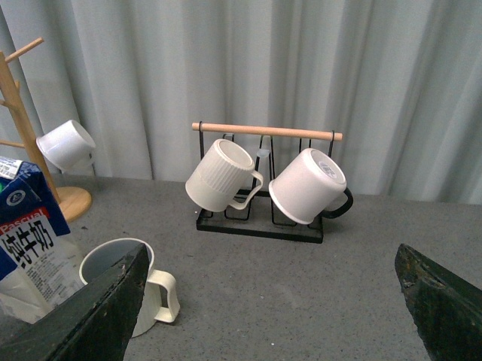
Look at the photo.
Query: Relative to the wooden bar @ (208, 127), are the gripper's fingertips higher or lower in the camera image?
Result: lower
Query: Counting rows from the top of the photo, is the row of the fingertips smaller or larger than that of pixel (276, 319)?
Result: smaller
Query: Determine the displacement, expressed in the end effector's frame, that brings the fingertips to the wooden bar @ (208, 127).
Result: left by 0.066 m, down by 0.102 m, forward by 0.414 m
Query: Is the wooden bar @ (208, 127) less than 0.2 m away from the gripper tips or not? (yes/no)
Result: no
